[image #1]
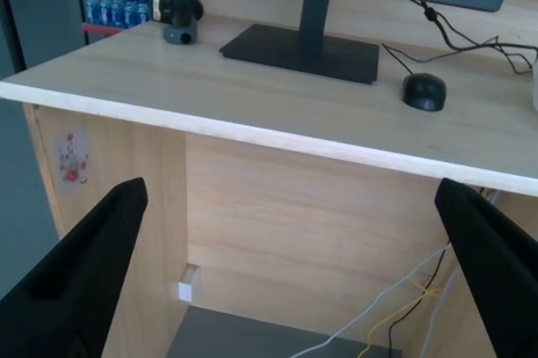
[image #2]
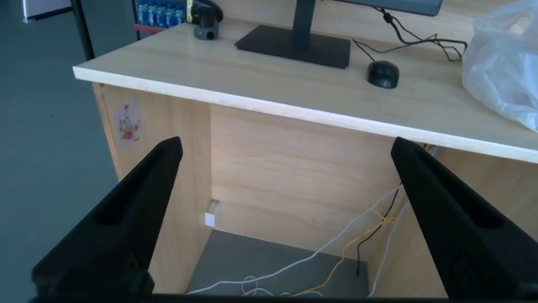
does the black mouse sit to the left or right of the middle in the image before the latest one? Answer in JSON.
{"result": "right"}
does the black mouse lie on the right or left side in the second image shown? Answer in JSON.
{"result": "right"}
